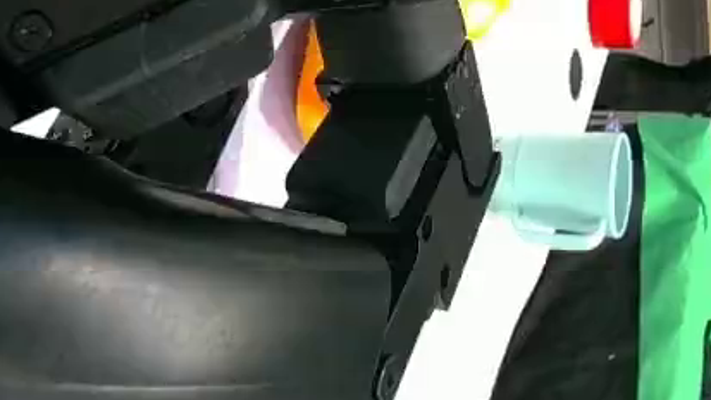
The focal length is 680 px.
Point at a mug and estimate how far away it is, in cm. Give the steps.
Location: (572, 192)
Edges: (561, 137), (561, 250)
Size in pixels = 250 - 137 = 113 px
Actual size ≈ 8.3 cm
Depth = focal length * actual size / size in pixels = 680 * 8.3 / 113 = 49.9 cm
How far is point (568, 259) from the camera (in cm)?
103.1
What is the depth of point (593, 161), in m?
0.48
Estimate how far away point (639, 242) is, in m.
1.02
